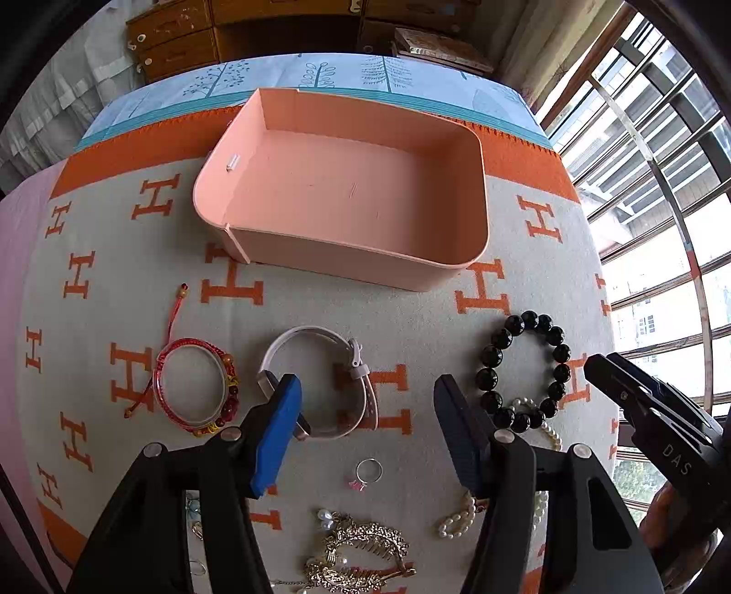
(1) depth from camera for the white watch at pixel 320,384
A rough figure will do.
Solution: Depth: 16 cm.
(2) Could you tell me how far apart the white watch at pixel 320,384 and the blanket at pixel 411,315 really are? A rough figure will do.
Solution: Roughly 7 cm.
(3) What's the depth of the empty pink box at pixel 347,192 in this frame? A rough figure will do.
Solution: Roughly 19 cm from the viewpoint.
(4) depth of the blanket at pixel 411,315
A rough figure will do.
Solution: Its depth is about 18 cm.
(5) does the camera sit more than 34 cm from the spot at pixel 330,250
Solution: nope
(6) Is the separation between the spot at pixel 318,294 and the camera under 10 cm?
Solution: nope
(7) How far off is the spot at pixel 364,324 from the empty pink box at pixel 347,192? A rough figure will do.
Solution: About 10 cm apart.
